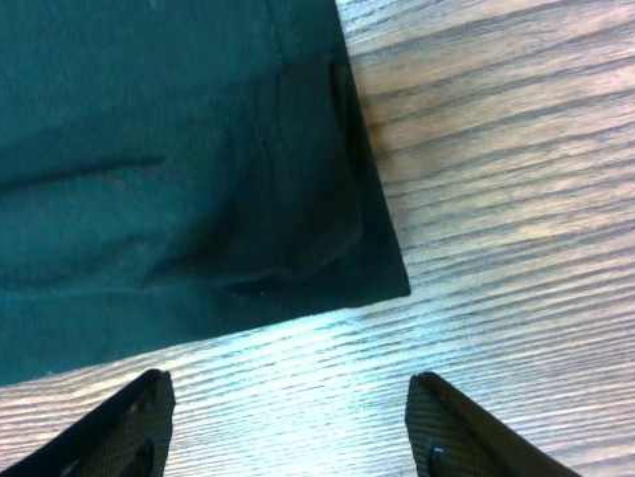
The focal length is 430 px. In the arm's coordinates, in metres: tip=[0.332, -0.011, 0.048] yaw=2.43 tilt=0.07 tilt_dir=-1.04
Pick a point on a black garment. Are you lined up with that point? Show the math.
Black garment: at (128, 207)
Where the gripper would land: (299, 276)
Error right in the picture: about -0.056 m
Error up in the picture: about 0.022 m
Picture right, in the arm's axes = (cos(yaw), sin(yaw)) = (cos(2.43), sin(2.43)) = (-0.757, 0.653)
Picture up, in the arm's axes = (-sin(yaw), cos(yaw)) = (-0.653, -0.757)
Move = error right * picture right + error up * picture up = -0.056 * (-0.757, 0.653) + 0.022 * (-0.653, -0.757) = (0.028, -0.053) m
Target = tip + move = (0.332, -0.011) + (0.028, -0.053) = (0.360, -0.064) m
Distance to move = sqrt(0.028^2 + (-0.053)^2) = 0.060 m
Lined up (within 0.02 m)? 0.060 >= 0.02, so no
